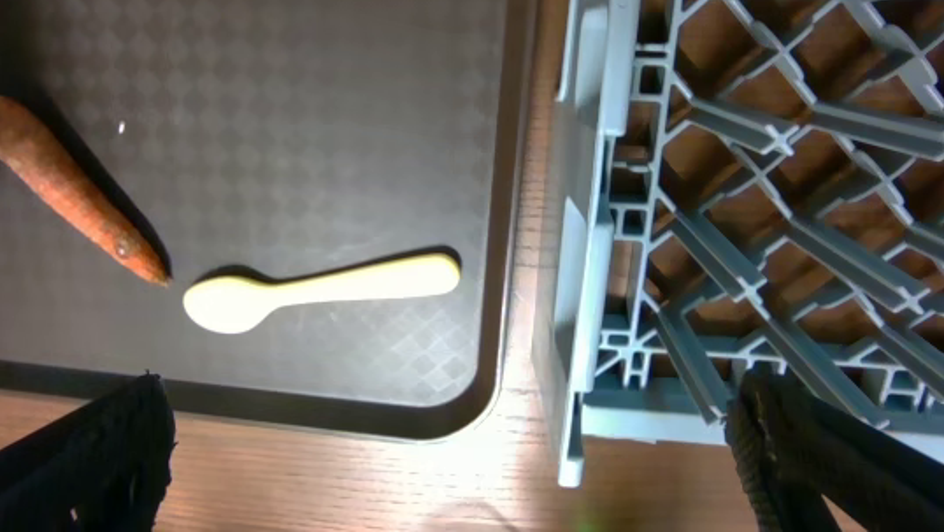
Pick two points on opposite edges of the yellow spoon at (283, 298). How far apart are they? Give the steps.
Actual size ≈ 15.8 cm
Opposite edges: (187, 309), (459, 279)
Size in the image = √((459 - 187)² + (309 - 279)²) = 274 px
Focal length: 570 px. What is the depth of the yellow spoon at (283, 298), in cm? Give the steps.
Distance = focal length × actual size / size in the image = 570 × 15.8 / 274 = 32.9 cm
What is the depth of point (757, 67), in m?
0.242
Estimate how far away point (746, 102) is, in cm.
26.3
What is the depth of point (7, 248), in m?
0.333
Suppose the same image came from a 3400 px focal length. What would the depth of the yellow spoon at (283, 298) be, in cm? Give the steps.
Distance = focal length × actual size / size in the image = 3400 × 15.8 / 274 = 196.1 cm
